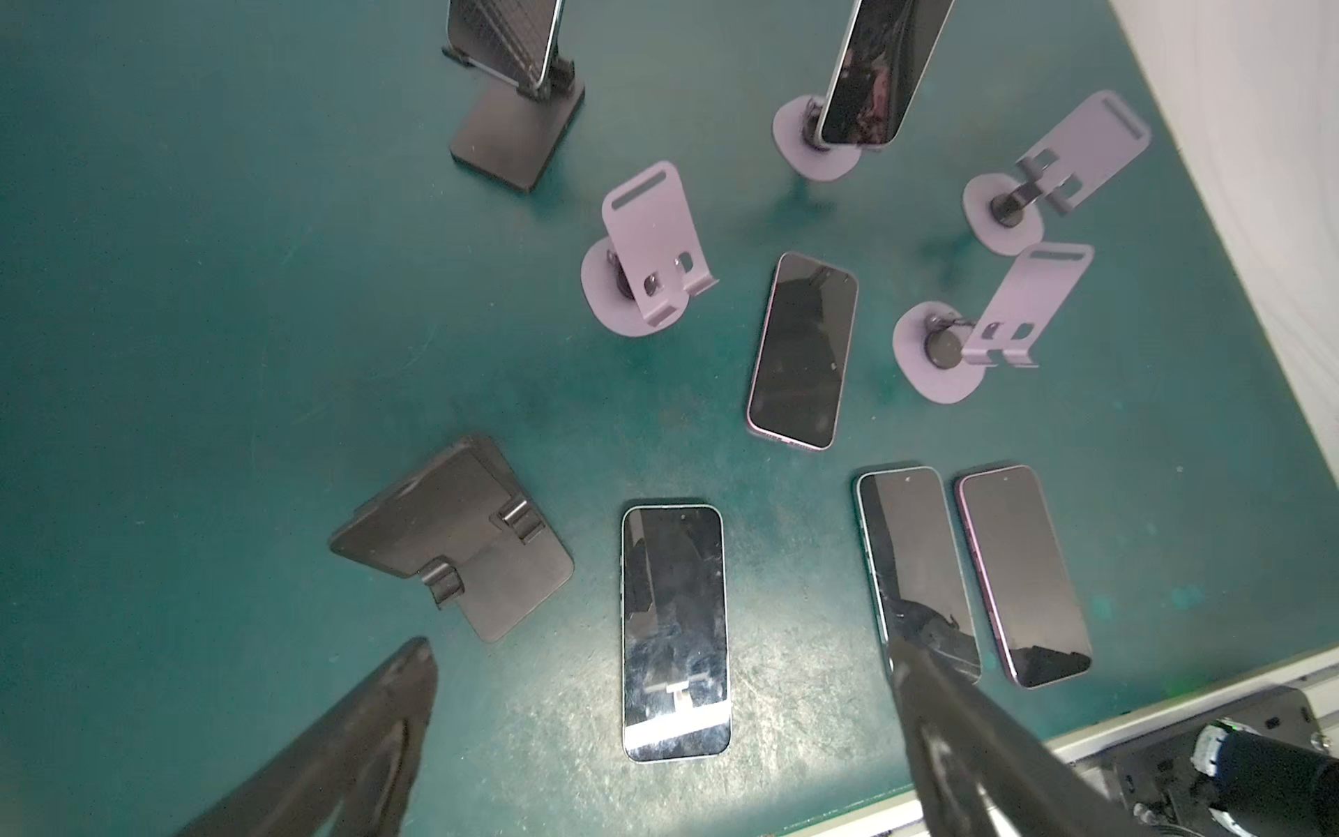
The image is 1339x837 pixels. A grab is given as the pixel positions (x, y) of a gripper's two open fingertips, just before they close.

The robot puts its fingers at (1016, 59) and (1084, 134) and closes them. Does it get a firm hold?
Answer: No

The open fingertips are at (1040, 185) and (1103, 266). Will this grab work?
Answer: No

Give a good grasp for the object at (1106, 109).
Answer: [[1030, 130], [1097, 202]]

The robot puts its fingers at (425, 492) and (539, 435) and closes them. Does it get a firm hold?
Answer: No

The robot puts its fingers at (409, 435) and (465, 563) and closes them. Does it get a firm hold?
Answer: Yes

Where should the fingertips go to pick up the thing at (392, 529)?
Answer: [[336, 562], [519, 467]]

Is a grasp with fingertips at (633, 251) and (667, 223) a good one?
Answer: No

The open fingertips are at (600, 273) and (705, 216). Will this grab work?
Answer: Yes

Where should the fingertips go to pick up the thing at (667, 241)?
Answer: [[598, 271], [699, 206]]

